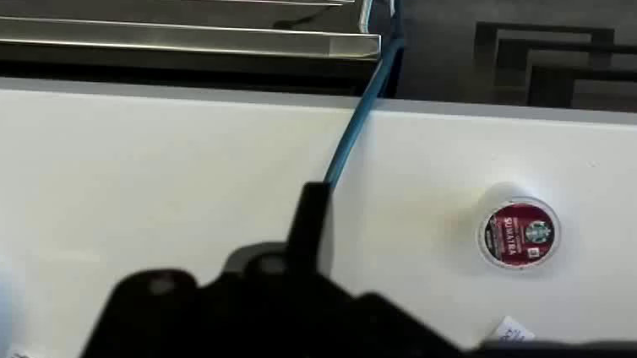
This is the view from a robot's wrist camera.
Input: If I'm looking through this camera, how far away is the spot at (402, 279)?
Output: ~42.8 cm.
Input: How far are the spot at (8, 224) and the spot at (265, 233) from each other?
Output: ~18.1 cm.
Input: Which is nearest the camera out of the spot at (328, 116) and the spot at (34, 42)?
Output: The spot at (328, 116).
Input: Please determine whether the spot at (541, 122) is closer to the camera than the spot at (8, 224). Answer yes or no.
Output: Yes.
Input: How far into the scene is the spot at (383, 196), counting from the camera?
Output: ~41.1 cm.
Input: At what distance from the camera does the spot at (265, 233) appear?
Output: ~43.3 cm.
